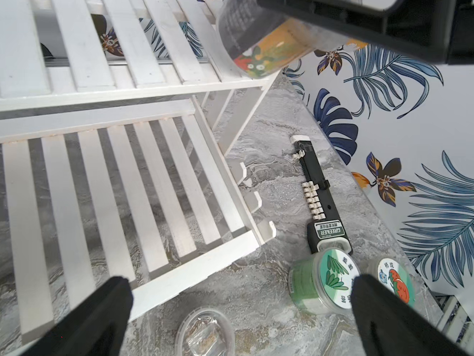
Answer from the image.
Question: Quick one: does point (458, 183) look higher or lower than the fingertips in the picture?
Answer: Point (458, 183) is higher in the picture.

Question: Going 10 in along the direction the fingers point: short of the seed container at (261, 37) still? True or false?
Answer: False

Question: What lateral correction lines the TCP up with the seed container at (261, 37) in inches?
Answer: I'd say 0.5 in to the right.

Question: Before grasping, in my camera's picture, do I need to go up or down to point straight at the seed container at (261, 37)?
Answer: Go up to aim at the seed container at (261, 37).

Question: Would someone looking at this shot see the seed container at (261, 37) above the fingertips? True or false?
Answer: True.

